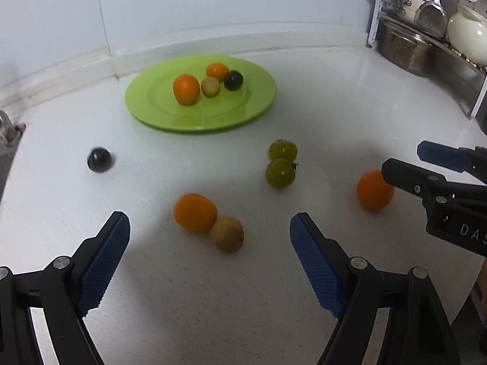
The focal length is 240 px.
If you cut the picture in two and binned the half with the part of the green plate near (149, 97), which half, right or left, did you bin? Answer: left
Going by the picture, should the orange fruit near (374, 193) be shifted left or right to make it less off-centre? Answer: left
To push the tan round fruit near (226, 231) closer to the orange fruit near (374, 193), which way in the camera image should the gripper shove it, right or left? Answer: right
